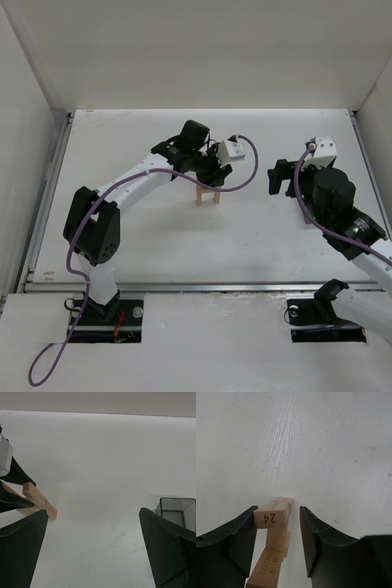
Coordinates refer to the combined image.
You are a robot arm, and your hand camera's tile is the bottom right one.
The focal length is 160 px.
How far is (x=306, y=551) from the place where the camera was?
10.8cm

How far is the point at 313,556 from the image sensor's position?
0.082 metres

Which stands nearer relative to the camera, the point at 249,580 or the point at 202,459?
the point at 249,580

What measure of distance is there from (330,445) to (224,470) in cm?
19.3

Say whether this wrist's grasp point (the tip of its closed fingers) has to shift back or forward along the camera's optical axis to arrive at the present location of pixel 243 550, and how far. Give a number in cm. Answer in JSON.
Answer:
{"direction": "back", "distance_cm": 5.0}

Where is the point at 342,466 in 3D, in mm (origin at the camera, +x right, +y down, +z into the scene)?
(82, -40, 279)

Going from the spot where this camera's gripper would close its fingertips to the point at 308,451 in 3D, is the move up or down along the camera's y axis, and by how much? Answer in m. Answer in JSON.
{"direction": "up", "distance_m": 0.086}

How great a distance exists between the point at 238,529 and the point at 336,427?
25.1cm

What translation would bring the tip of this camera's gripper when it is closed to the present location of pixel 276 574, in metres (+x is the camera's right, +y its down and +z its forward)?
(-0.001, 0.059, -0.004)

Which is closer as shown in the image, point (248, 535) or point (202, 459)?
point (248, 535)

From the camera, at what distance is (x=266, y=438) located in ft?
0.920

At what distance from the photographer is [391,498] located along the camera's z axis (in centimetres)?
27.9

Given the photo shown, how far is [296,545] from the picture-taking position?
11.20 inches

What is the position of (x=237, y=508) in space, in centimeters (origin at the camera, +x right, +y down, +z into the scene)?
(-10.4, 3.4, 28.5)

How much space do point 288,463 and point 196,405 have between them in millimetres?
199

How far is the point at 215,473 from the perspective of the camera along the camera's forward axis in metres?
0.284

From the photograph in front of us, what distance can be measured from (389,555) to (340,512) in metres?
0.257

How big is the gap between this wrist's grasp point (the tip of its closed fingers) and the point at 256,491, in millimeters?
145

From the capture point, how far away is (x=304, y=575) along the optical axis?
0.938 ft

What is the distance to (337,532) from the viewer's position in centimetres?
8.5

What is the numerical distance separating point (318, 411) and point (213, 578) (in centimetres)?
28.4

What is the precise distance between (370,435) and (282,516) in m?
0.234

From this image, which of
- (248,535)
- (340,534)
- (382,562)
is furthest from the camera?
(248,535)

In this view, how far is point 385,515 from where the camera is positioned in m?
0.280

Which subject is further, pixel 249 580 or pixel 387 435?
pixel 387 435

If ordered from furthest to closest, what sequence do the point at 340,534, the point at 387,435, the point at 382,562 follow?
1. the point at 387,435
2. the point at 340,534
3. the point at 382,562

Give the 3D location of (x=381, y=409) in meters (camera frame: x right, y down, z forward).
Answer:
(0.146, -0.134, 0.275)
